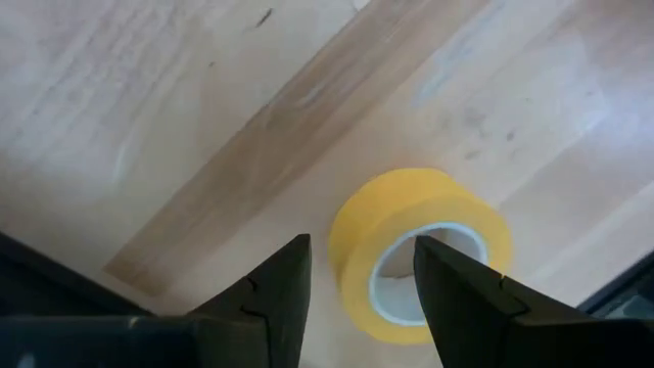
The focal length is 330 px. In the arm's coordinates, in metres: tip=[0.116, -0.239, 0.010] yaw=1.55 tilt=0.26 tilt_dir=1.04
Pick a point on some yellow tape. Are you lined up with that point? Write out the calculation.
Yellow tape: pixel (387, 212)
Spot straight below the gripper: (360, 245)
Error right in the picture ≈ 0.008 m
Error up in the picture ≈ 0.012 m
Picture right, in the arm's axes = (cos(yaw), sin(yaw)) = (cos(1.55), sin(1.55)) = (0.021, 1.000)
Picture up, in the arm's axes = (-sin(yaw), cos(yaw)) = (-1.000, 0.021)
Move = error right × picture right + error up × picture up = 0.008 × (0.021, 1.000) + 0.012 × (-1.000, 0.021) = (-0.012, 0.008) m
New position = tip + move = (0.116, -0.239) + (-0.012, 0.008) = (0.104, -0.231) m
Length of the move = √((-0.012)² + 0.008²) = 0.014 m
Lined up (within 0.02 m)? 0.014 < 0.02, so yes
